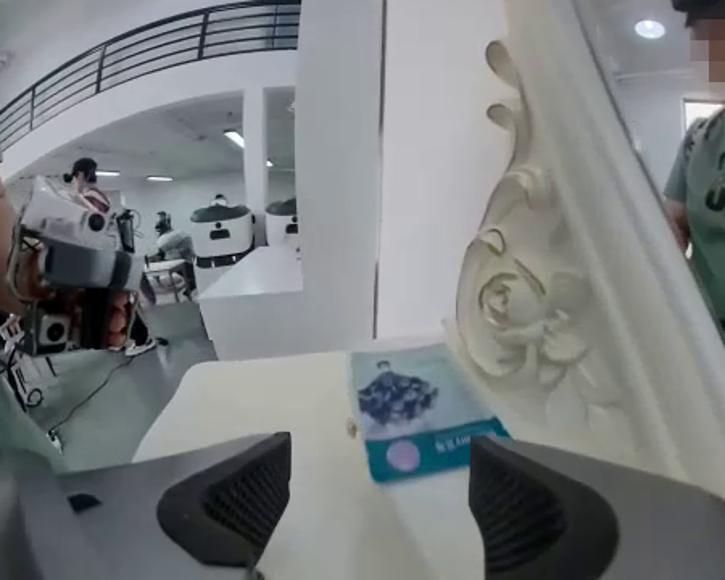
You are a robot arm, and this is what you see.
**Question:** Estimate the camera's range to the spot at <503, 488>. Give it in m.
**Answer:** about 0.052 m

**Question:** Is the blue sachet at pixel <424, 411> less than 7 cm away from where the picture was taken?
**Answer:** no

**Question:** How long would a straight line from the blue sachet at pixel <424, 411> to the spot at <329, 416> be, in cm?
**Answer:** about 15.6 cm

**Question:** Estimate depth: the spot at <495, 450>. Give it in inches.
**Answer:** about 2.4 in

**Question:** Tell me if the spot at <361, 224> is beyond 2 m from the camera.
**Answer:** no

